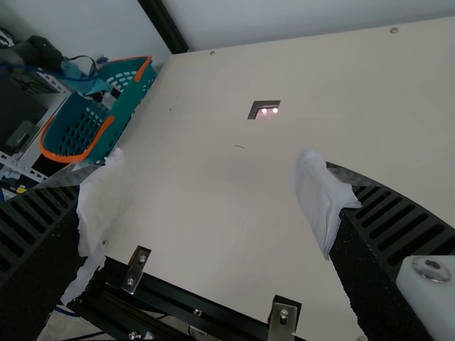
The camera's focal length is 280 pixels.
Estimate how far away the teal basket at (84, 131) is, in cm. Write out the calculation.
Actual size: about 39.8 cm
Edges: (58, 161), (145, 56)
Apparent size = sqrt((145 - 58)^2 + (161 - 56)^2) = 136 px
Depth = focal length * actual size / apparent size = 280 * 39.8 / 136 = 81.9 cm
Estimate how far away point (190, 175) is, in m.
0.576
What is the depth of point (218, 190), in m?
0.529
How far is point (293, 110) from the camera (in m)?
0.553
